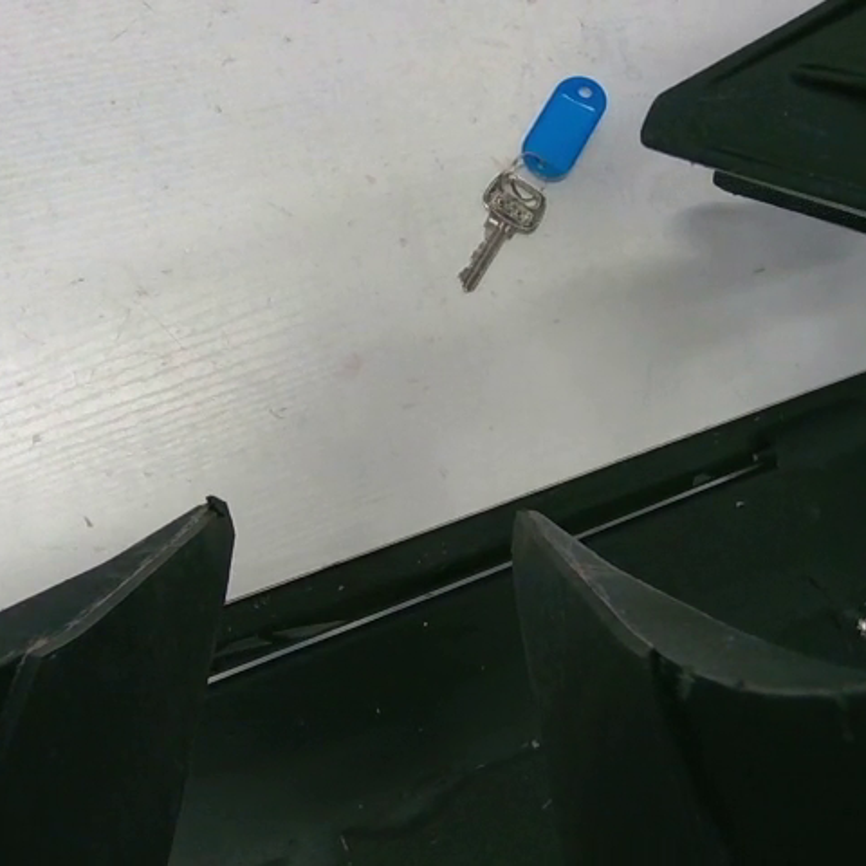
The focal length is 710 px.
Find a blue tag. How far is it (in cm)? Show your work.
Pixel: (569, 118)
Opposite edges: (540, 112), (586, 140)
Apparent size = sqrt((586 - 540)**2 + (140 - 112)**2) = 54 px
Actual size ~ 2.2 cm
Depth = focal length * actual size / apparent size = 710 * 2.2 / 54 = 28.9 cm
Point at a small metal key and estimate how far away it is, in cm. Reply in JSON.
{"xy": [513, 202], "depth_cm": 28.4}
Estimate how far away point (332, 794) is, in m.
0.25
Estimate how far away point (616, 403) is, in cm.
28.6
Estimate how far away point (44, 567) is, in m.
0.24
